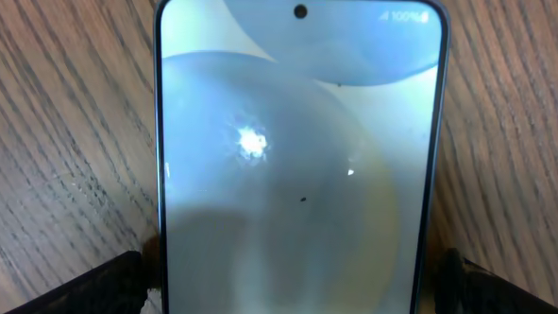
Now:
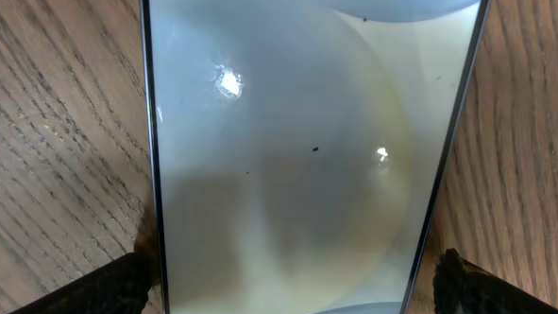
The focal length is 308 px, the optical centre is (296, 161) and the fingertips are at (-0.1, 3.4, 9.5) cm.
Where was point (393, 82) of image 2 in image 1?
[370, 135]
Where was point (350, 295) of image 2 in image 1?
out of view
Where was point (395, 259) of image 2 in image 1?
[391, 307]
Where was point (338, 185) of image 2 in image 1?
[328, 230]
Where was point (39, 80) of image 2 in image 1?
[71, 145]
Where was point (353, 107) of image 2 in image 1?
[336, 158]
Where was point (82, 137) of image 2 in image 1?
[102, 192]
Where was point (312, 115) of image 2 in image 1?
[300, 166]
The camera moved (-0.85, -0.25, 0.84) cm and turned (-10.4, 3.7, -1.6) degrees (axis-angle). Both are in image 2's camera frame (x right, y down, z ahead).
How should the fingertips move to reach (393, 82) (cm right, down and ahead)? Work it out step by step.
In image 1: (370, 135)
Lens distortion: small
With the camera's turn undone = (370, 135) rotated by (10.4, -3.7, 1.6) degrees = (353, 80)
Disparity in x = 353 - 393 = -40 px
Pixels from centre = 353 - 296 = 57 px
Depth = (focal length * move right - pixels from centre * move ahead) / disparity = (308 * (-0.85) - 57 * 0.84) / (-40) = (-261.8 - 47.88) / (-40) = -309.68 / (-40) = 7.7 cm
Right of the camera = (x - centre x) * depth / focal length = (393 - 296) * 7.7 / 308 = 2.4 cm
Down from the camera = (y - centre y) * depth / focal length = (82 - 161) * 7.7 / 308 = -2.0 cm
Offset = (right, down, depth) - fingertips = (2.4, -2.0, 7.7) - (-0.1, 3.4, 9.5) = (2.5, -5.4, -1.8) cm
Is that point where the fingertips would close? no
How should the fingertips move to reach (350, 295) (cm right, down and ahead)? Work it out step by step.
In image 1: out of view, so can't triangulate
Depth by eye: about 9.4 cm
Right of the camera = (x - centre x) * depth / focal length = (350 - 296) * 9.4 / 308 = 1.6 cm
Down from the camera = (y - centre y) * depth / focal length = (295 - 161) * 9.4 / 308 = 4.1 cm
Offset = (right, down, depth) - fingertips = (1.6, 4.1, 9.4) - (-0.1, 3.4, 9.5) = (1.7, 0.7, -0.1) cm
Is that point where the fingertips would close? yes
